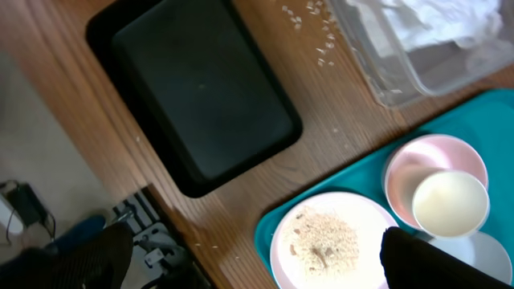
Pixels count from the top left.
fingertips to the white cup located at (450, 201) along approach axis: 0.163 metres
the pink bowl located at (434, 152) left-right relation to gripper: right
the white cup located at (450, 201) horizontal side vs hand: right
the pink bowl located at (434, 152) depth (from camera): 0.321 metres
